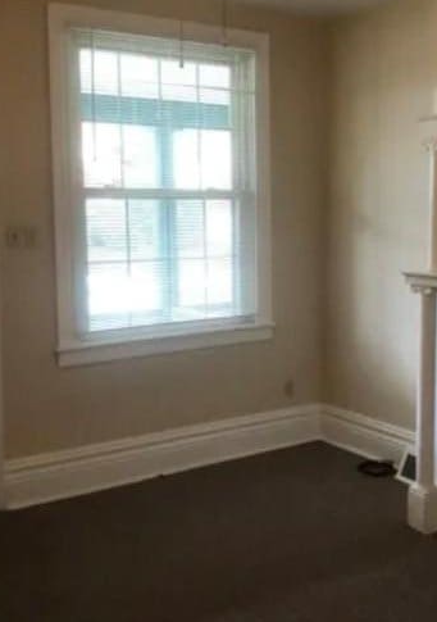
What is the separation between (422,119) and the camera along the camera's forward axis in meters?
3.53

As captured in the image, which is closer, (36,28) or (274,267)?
(36,28)

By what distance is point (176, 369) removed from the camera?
4.42m

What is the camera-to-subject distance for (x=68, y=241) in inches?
157

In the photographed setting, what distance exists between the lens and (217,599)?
9.88 ft

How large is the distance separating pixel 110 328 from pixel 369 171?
71.2 inches

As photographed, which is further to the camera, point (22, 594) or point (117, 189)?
point (117, 189)

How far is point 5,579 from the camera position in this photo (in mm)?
3224

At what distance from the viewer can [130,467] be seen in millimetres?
4296

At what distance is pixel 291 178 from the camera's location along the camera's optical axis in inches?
186

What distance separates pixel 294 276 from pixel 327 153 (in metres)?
0.83

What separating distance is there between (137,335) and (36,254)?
0.72 meters

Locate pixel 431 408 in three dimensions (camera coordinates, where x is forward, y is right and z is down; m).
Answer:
(3.61, 1.03, 0.47)

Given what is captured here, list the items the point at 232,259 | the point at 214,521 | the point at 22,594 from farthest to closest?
1. the point at 232,259
2. the point at 214,521
3. the point at 22,594

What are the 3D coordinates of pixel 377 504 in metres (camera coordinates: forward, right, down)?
(3.89, 0.83, 1.00)

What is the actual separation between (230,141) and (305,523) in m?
2.24

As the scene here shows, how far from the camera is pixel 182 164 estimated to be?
4.31 m

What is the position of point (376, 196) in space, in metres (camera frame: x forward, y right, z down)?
(4.45, 0.95, -0.69)

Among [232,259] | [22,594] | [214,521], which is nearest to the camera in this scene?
[22,594]

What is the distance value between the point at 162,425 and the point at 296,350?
105 centimetres

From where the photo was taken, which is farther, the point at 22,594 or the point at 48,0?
the point at 48,0

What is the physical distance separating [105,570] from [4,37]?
2570mm

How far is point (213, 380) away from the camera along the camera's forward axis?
4.58 metres
